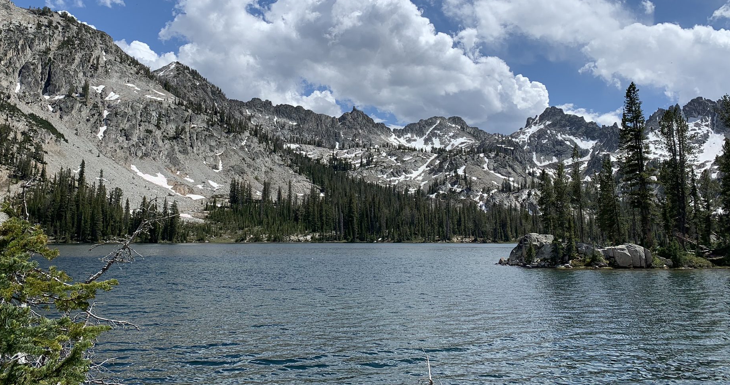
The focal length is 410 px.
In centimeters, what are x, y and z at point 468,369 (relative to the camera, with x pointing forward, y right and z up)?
(1681, 415, -715)

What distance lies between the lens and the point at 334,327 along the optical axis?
924 inches

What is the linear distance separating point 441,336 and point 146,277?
1450 inches

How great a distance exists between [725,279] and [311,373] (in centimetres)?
4547

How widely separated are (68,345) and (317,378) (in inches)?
330

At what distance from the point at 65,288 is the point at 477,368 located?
48.1ft

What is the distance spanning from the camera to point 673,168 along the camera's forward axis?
205ft

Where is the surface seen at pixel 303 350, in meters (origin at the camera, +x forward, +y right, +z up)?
(19.03, -2.89, -7.35)

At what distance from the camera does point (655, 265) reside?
55086 mm

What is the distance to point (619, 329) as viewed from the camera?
23121 mm

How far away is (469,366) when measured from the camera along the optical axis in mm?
17127

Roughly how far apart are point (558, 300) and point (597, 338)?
37.8 ft

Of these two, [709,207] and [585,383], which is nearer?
[585,383]

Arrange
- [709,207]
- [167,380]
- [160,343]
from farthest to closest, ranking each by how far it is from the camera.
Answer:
[709,207]
[160,343]
[167,380]

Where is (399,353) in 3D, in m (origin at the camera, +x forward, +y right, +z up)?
(18.71, 1.53, -7.30)

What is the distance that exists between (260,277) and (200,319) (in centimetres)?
2269

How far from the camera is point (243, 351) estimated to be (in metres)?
18.8

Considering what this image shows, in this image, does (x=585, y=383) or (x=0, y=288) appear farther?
(x=585, y=383)

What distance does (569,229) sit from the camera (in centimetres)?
6360

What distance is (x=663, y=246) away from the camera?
60288 mm

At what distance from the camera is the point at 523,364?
17.4 metres

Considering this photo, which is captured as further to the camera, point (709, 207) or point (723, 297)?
point (709, 207)

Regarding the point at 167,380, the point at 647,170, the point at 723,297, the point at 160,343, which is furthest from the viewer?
the point at 647,170
